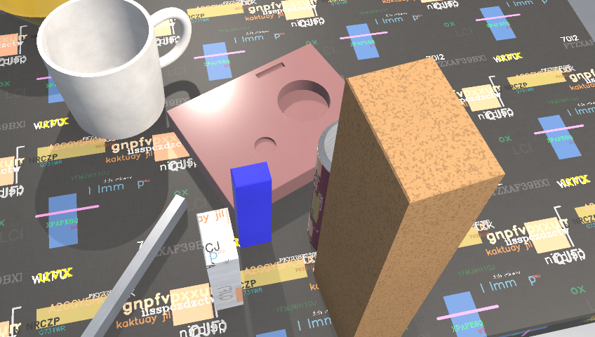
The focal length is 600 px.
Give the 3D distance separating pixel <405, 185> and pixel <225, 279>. Approximately 206 millimetres
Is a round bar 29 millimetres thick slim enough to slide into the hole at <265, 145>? No
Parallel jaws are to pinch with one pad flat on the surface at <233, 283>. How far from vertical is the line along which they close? Approximately 90°
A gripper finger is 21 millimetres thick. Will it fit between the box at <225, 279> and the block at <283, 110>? Yes
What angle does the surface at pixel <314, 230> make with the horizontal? Approximately 90°
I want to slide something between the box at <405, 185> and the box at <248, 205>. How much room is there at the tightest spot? Approximately 45 millimetres
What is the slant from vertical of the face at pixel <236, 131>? Approximately 90°
